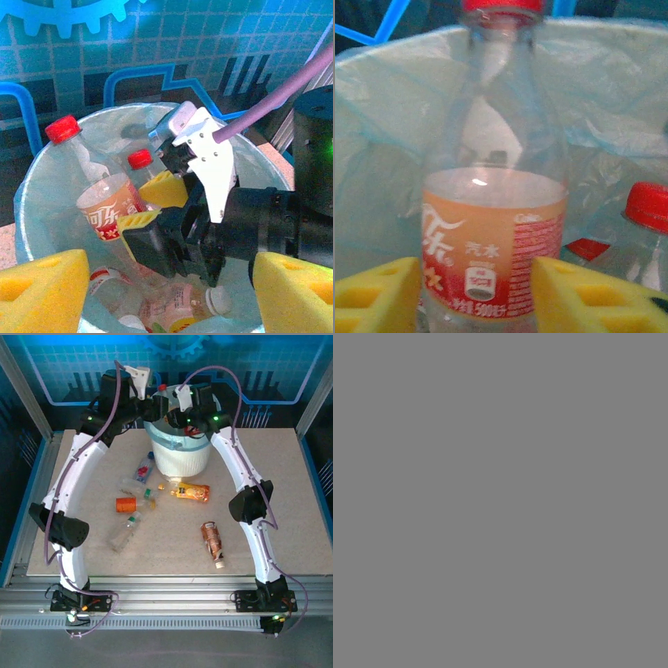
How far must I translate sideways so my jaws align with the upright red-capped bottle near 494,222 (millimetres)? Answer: The left/right displacement of the upright red-capped bottle near 494,222 relative to the tool tip is 6 mm to the right.
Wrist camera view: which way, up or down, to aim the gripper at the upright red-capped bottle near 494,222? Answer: In my own camera frame, to point at the upright red-capped bottle near 494,222 I have to go up.
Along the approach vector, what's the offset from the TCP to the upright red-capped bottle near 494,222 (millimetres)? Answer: To be level with the upright red-capped bottle near 494,222, the gripper must still advance 5 mm.
